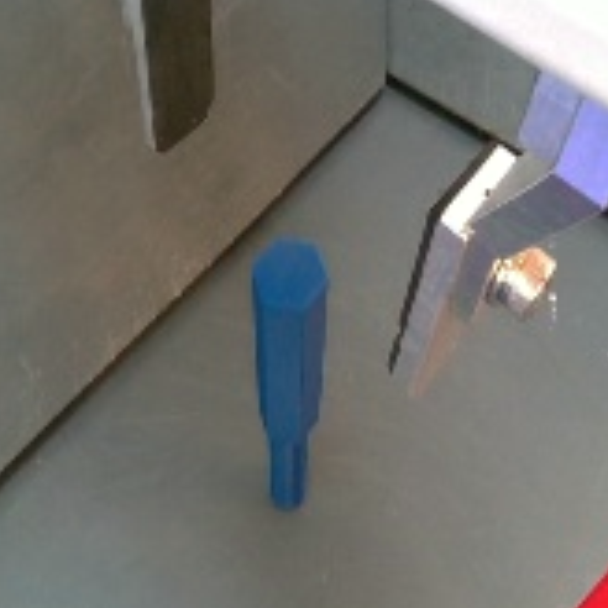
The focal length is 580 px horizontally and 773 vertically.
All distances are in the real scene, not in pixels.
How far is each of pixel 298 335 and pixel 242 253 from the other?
150 mm

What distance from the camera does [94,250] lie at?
0.857 ft

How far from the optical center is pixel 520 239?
0.10 metres

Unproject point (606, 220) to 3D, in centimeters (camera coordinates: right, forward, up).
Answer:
(16.2, 33.0, 3.3)

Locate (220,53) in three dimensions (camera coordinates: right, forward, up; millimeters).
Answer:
(-44, 306, 98)

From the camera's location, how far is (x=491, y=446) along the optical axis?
0.26 meters

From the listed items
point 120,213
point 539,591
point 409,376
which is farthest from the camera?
point 120,213

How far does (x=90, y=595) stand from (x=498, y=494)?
16.9 cm

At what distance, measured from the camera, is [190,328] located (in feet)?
0.94

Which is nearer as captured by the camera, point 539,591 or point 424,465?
point 539,591

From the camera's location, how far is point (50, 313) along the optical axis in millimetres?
248

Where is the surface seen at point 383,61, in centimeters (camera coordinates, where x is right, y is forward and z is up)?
(4.9, 37.7, 11.4)

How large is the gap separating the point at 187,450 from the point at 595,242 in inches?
8.96

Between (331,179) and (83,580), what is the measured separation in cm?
21.1

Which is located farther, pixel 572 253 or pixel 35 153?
pixel 572 253

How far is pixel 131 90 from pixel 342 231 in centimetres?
12.3

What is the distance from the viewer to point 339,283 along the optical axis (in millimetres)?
303

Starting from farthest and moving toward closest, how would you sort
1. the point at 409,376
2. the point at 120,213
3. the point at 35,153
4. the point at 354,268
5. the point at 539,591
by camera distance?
the point at 354,268 > the point at 120,213 > the point at 35,153 > the point at 539,591 > the point at 409,376

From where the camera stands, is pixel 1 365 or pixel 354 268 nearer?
pixel 1 365

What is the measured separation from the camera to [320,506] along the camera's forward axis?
0.24 m

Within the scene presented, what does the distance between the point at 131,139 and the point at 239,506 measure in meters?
0.14

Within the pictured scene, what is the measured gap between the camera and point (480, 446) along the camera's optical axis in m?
0.26

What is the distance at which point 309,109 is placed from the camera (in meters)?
0.34
